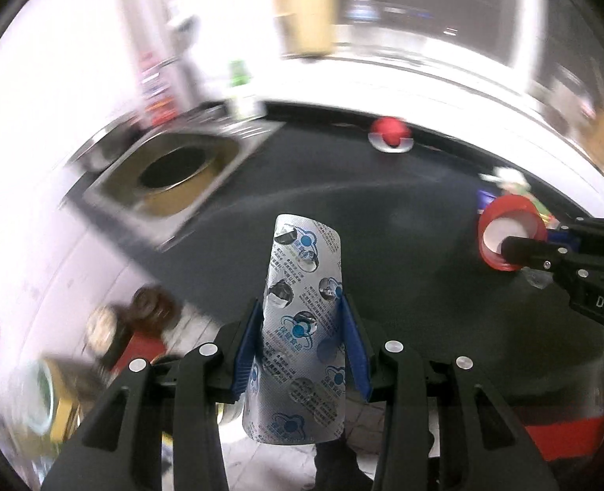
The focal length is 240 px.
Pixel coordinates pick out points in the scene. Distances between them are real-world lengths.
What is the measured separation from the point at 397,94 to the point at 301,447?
118.9 centimetres

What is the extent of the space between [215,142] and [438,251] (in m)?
0.572

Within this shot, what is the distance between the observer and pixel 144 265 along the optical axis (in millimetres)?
339

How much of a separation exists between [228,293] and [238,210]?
5.81 inches

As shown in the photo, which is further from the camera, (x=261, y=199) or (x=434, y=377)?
(x=261, y=199)

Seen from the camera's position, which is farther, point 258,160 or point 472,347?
point 258,160

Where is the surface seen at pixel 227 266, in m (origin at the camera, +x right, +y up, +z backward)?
(-0.105, -0.030, -0.329)

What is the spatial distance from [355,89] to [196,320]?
3.702 feet

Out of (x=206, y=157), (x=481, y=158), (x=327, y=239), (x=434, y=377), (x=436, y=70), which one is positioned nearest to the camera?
(x=434, y=377)

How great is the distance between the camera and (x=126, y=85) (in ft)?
1.915

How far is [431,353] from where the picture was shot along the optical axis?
23.8cm

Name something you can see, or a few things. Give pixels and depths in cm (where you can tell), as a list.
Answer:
- steel sink [171, 173]: 56.5 cm
- silver pill blister pack [303, 326]: 9.8 cm
- cap [507, 234]
- dark counter [336, 192]: 39.6 cm

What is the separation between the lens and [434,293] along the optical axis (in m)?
0.281

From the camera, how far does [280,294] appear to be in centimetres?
10.1

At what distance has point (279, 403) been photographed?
0.081 m

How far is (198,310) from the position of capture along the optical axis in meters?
0.293

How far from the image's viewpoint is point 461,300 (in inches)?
10.65

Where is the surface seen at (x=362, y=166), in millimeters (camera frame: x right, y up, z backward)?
(115, 149, -432)
